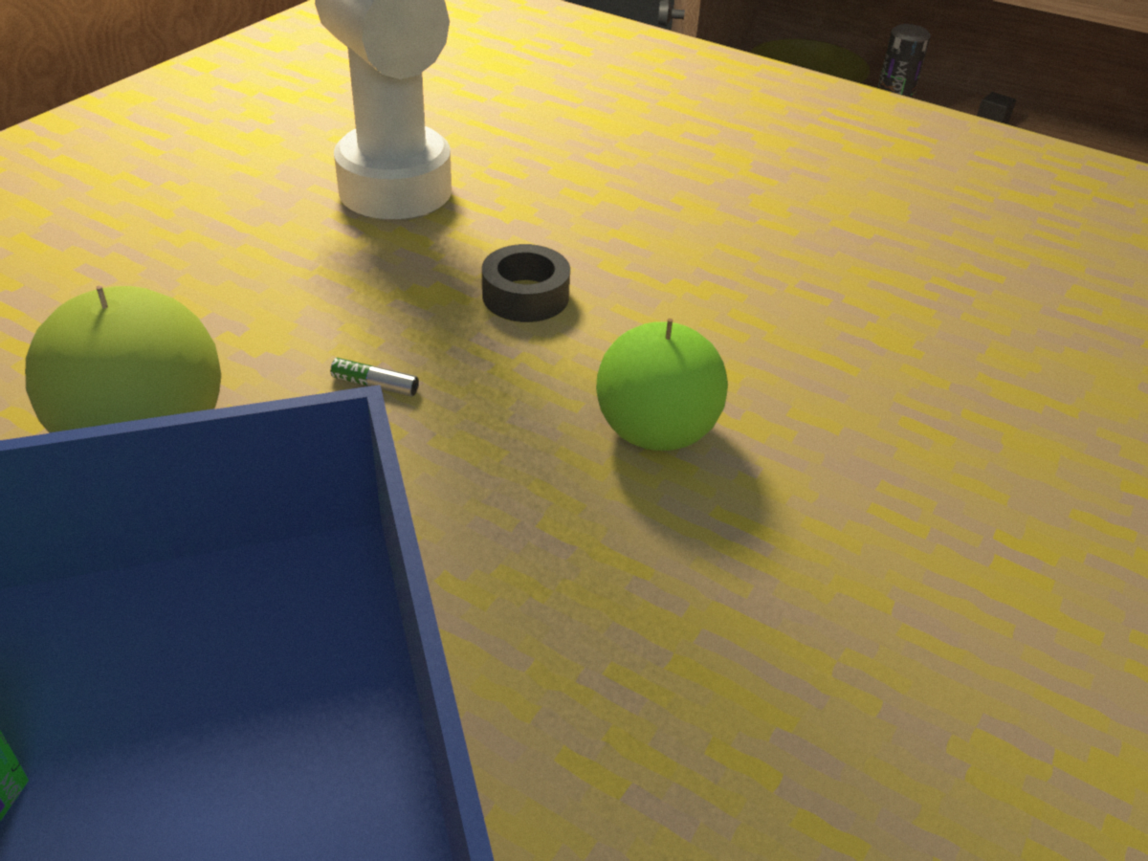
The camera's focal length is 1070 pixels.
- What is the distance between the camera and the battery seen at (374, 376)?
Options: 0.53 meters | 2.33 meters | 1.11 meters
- 0.53 meters
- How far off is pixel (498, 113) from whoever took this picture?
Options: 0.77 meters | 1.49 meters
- 0.77 meters
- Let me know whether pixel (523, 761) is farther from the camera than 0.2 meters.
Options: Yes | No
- Yes
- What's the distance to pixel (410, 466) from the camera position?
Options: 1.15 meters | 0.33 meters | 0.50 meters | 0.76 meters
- 0.50 meters
